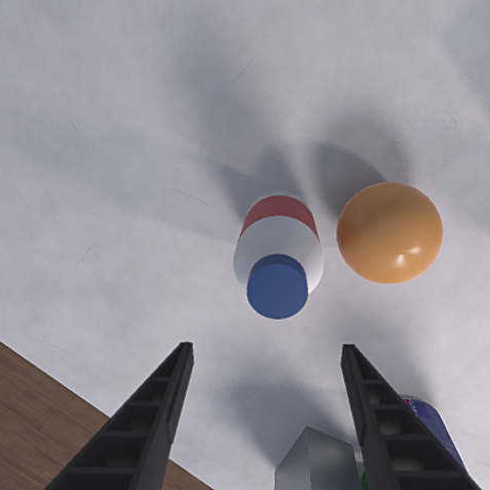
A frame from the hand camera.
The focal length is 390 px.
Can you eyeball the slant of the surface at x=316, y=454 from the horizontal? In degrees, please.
90°

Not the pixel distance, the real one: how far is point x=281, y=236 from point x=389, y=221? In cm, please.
6.6cm

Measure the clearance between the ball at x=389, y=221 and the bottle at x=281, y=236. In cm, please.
1.3cm

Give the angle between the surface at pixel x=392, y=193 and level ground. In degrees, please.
67°

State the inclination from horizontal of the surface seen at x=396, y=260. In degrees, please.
11°

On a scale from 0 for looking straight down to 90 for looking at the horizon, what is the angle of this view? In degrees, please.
21°

